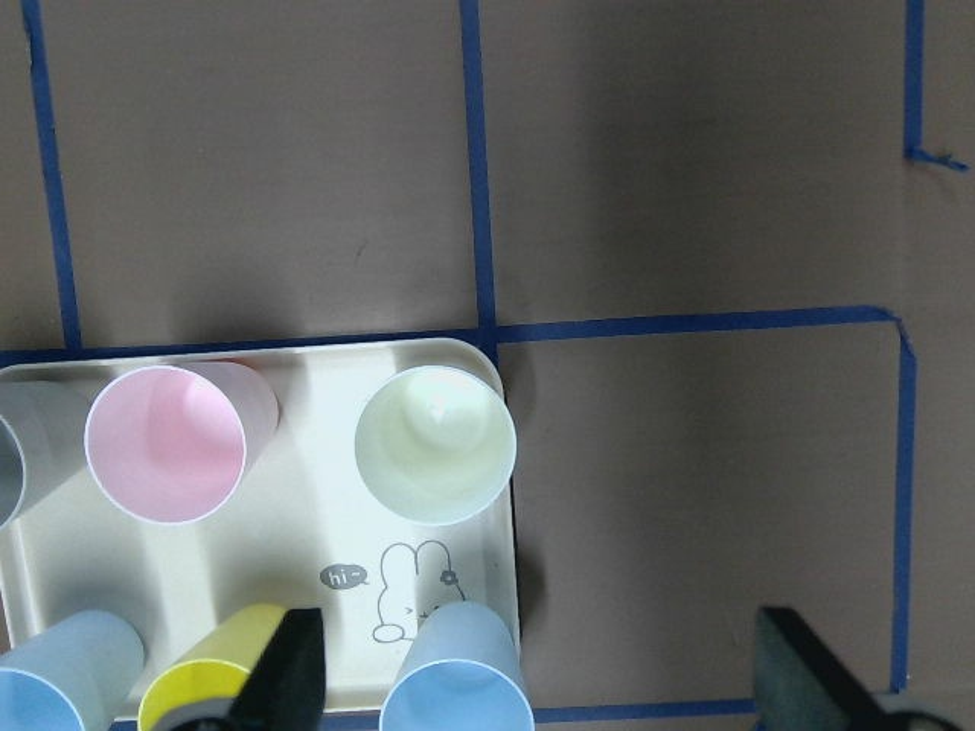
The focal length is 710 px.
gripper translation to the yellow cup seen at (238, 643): 5.7 in to the left; 4.3 in down; 7.7 in forward
